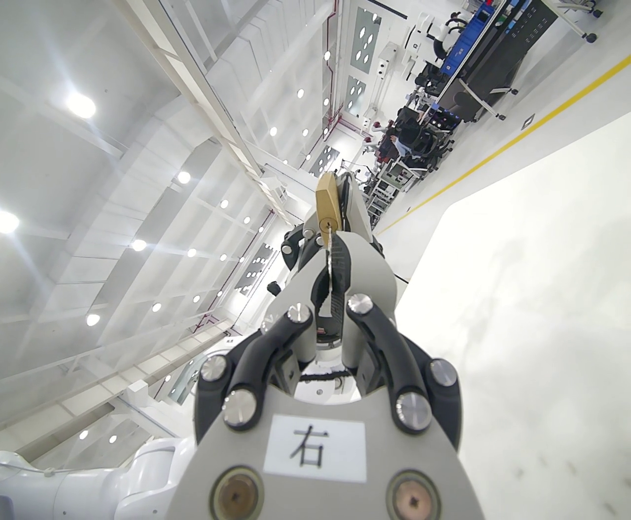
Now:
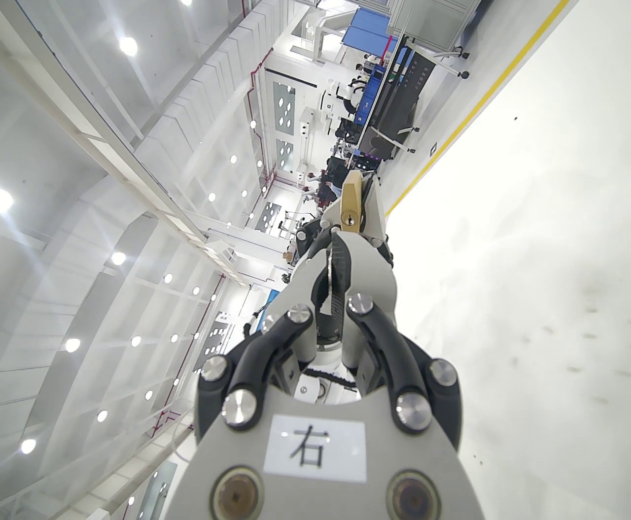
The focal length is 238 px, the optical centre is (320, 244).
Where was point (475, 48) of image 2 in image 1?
[612, 6]
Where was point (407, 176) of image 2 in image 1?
[491, 145]
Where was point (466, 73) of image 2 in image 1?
[593, 35]
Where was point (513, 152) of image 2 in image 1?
out of view
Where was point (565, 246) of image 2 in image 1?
out of view
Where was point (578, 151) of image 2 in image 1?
out of view
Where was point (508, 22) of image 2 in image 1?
out of view
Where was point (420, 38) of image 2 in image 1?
out of view
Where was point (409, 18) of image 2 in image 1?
out of view
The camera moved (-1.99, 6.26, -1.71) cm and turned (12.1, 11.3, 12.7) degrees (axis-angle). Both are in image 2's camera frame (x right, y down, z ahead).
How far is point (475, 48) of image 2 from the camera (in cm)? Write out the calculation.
In image 1: (612, 6)
Lens distortion: too large to triangulate
Depth by eye ≈ 198.5 cm
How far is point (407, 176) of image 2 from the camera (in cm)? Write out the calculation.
In image 1: (491, 145)
Lens distortion: small
Corrected for the turn = (491, 145) rotated by (-12.1, -11.3, -12.7) degrees = (404, 182)
Disparity in y = 182 - 176 = 6 px, too small to triangulate
Depth by eye ≈ 286.1 cm
